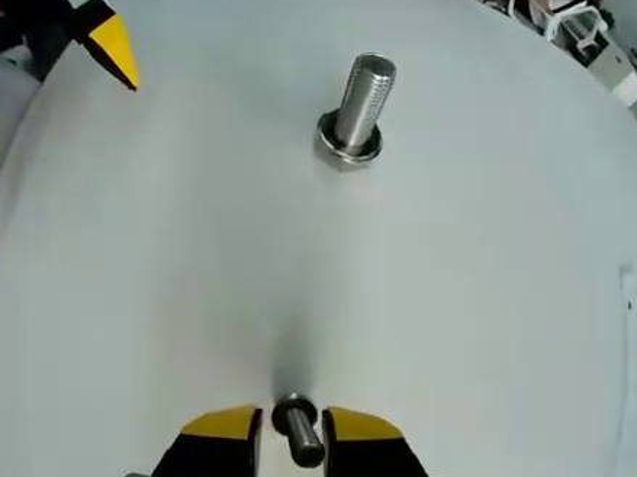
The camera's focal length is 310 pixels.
| the surface at <373, 277> z-depth | 15.6 centimeters. |
| the surface at <200, 426> depth value | 7.6 centimeters. |
| range to the surface at <357, 373> | 13.8 centimeters. |
| camera-to-surface at <269, 321> distance | 14.0 centimeters. |
| measured depth of the surface at <61, 360> | 11.2 centimeters. |
| the surface at <334, 55> camera depth | 21.5 centimeters. |
| viewer distance to the surface at <446, 447> | 13.0 centimeters. |
